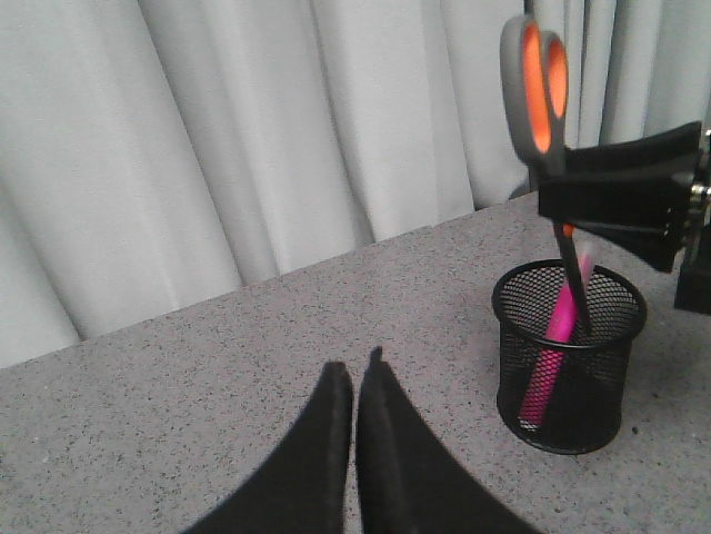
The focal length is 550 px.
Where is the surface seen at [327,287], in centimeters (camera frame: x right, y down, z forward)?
(-2.9, 4.3, 54.7)

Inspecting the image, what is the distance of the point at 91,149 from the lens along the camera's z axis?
1.498 feet

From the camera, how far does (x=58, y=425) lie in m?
0.430

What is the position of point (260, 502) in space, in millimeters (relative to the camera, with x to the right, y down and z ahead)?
(-11, 30, 65)

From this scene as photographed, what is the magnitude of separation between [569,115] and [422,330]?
35.2 centimetres

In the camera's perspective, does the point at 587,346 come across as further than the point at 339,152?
No

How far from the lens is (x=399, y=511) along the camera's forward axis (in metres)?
0.063

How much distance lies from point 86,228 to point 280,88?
21.6 centimetres

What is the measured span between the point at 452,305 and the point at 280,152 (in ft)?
0.693

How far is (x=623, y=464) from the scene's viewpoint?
346mm

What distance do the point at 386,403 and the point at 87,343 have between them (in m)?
0.497

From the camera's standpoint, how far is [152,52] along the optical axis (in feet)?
1.413

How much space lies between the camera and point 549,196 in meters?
0.288

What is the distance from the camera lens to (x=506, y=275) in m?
0.367

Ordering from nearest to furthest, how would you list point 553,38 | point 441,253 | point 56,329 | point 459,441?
point 553,38 → point 459,441 → point 56,329 → point 441,253

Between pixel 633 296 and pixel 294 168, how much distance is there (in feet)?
1.027

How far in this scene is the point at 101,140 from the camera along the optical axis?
44.7 cm

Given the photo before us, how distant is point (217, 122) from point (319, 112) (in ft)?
0.314

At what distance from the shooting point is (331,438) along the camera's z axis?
3.17 inches

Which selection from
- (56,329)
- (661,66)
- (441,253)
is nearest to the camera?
(56,329)

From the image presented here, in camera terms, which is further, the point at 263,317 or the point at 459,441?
the point at 263,317

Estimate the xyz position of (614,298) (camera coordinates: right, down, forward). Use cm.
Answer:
(16.4, 3.4, 35.0)

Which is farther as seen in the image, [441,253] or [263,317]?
[441,253]
